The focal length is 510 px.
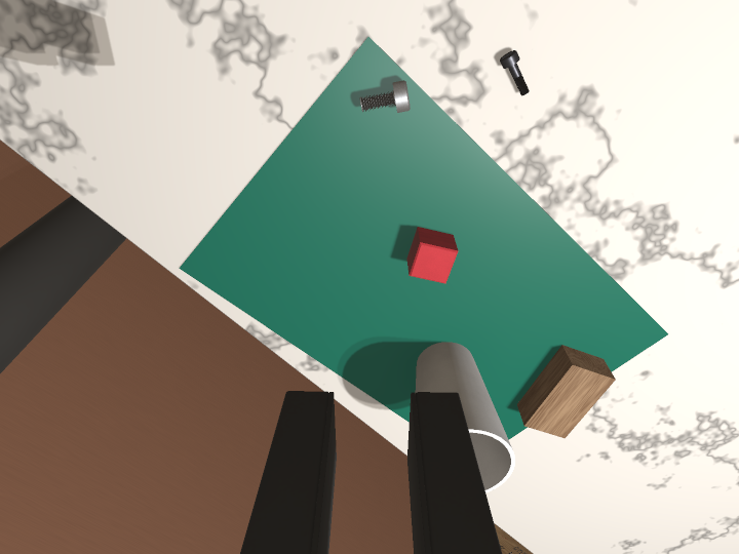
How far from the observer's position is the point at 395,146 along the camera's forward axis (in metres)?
0.354

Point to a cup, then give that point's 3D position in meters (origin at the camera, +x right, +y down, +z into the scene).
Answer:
(478, 408), at (0.079, 0.095, 0.366)

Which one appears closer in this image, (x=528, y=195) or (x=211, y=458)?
(x=528, y=195)

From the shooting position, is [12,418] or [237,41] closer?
[237,41]

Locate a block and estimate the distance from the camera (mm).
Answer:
[565,392], 436 mm

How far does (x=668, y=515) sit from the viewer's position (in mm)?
568

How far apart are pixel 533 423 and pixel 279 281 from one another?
0.848ft

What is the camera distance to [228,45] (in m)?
0.323

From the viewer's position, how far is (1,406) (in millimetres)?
580

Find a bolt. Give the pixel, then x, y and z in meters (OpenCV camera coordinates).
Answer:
(389, 99), at (0.013, -0.115, 0.326)

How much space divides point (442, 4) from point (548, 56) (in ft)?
0.249

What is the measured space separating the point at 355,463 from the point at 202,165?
0.813 metres

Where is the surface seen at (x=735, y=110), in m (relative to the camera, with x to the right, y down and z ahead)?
(0.246, -0.112, 0.341)

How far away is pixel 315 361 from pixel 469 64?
0.274 m

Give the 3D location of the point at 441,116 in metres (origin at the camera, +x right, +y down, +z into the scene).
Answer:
(0.049, -0.109, 0.344)

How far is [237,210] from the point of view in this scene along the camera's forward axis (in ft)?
1.248

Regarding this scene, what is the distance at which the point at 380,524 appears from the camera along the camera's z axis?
972 mm

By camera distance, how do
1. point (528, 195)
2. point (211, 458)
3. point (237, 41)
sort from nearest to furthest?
point (237, 41) → point (528, 195) → point (211, 458)

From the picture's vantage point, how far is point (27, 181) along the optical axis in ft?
2.661

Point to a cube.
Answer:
(431, 254)

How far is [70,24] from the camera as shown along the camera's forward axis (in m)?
0.317
